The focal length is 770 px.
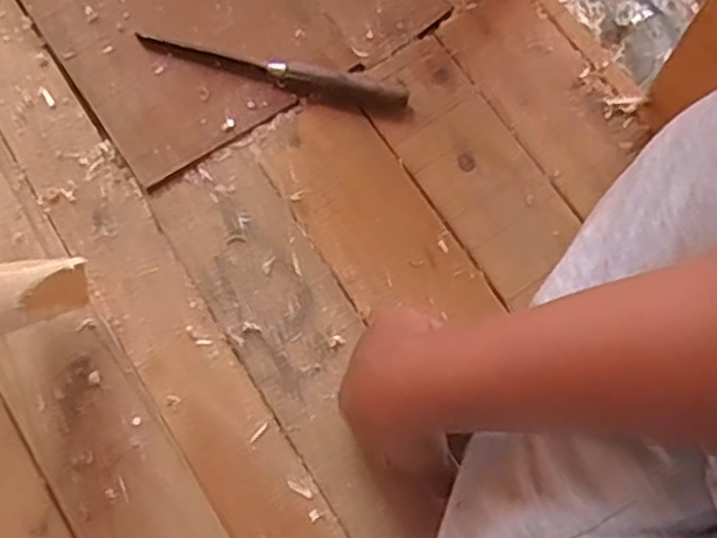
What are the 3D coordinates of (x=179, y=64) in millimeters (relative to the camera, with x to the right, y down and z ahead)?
(-140, -160, 601)

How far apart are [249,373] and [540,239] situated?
0.232 metres

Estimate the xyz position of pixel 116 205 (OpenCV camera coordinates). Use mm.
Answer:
(-181, -47, 573)

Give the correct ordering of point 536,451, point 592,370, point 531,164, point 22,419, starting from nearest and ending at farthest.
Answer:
point 592,370 < point 536,451 < point 22,419 < point 531,164

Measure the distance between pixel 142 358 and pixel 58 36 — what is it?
27.4 centimetres

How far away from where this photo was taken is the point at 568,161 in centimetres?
58.1

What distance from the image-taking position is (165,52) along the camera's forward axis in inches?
23.80

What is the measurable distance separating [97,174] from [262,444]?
0.240 metres

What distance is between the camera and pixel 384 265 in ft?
1.839

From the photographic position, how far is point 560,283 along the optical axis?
43.5cm

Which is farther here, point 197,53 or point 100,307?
point 197,53

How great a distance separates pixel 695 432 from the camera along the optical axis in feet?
1.127

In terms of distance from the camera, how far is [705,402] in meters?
0.324

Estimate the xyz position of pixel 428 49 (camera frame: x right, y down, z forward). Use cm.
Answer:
(5.5, -17.3, 60.8)

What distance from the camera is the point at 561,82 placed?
1.967 feet

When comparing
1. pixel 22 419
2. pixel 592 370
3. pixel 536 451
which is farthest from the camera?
pixel 22 419

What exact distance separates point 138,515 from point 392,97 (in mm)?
350

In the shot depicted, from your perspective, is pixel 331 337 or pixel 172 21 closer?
pixel 331 337

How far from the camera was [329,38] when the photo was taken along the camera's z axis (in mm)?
614

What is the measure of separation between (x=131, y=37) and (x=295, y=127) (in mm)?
152

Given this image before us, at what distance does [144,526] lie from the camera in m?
0.503

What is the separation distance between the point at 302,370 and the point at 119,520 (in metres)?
0.156

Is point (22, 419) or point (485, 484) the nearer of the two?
point (485, 484)
